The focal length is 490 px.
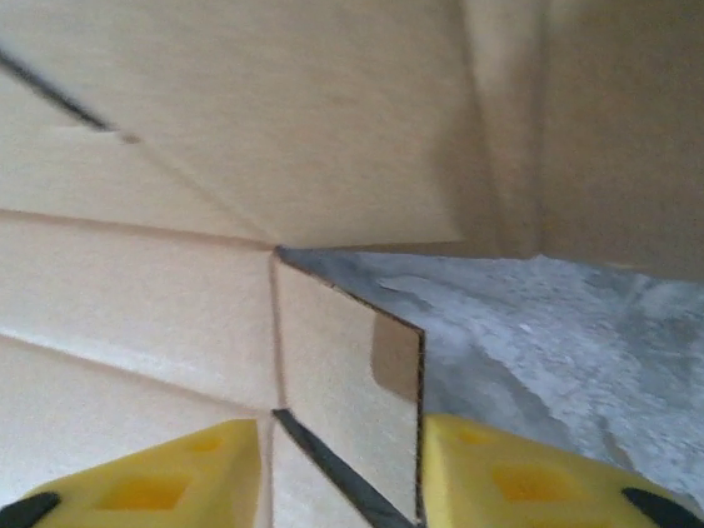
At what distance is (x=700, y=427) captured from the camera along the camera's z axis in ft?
0.44

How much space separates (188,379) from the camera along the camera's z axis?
0.16 meters

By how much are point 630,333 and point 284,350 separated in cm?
9.9

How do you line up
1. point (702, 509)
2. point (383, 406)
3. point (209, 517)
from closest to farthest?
point (209, 517)
point (383, 406)
point (702, 509)

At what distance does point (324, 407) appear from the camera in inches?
4.75

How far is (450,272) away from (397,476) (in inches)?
3.12

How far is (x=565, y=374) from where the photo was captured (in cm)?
15.0

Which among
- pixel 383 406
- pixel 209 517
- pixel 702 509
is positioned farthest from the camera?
pixel 702 509

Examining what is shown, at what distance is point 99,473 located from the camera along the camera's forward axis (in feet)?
0.23

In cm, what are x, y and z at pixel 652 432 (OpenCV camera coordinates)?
(8.4, 4.7, 14.0)

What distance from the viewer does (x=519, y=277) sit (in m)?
0.16

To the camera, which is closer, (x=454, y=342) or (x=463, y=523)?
(x=463, y=523)

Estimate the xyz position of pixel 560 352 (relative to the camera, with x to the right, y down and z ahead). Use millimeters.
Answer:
(63, 27, 150)

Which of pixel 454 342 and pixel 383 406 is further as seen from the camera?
pixel 454 342

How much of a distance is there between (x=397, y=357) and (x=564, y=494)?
0.123 feet

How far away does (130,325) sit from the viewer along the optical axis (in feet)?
0.53

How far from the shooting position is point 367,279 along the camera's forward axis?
0.589 feet

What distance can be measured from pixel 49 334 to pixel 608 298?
193mm

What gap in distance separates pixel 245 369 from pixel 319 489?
0.130ft

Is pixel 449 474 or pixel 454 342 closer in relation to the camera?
pixel 449 474

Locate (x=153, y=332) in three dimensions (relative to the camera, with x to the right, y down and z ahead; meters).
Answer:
(-0.065, 0.022, 0.158)

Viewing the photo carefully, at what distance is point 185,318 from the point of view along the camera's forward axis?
0.497 feet

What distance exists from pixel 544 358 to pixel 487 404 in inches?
0.93
